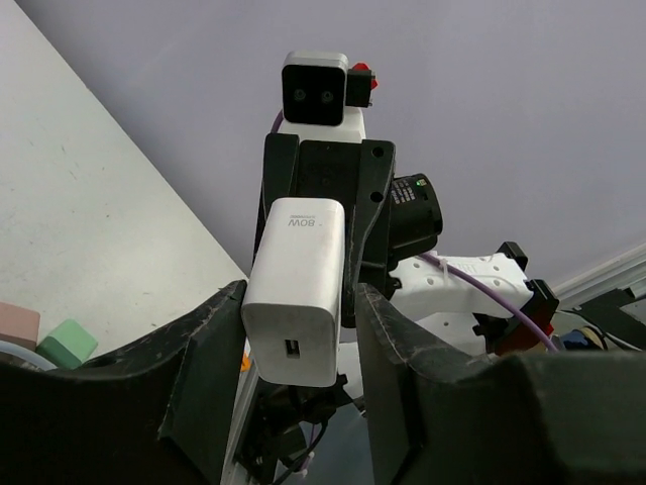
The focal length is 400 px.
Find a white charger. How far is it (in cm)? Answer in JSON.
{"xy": [293, 297], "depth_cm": 12.7}
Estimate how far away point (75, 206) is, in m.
0.50
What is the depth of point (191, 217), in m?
0.72
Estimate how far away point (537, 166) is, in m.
0.71
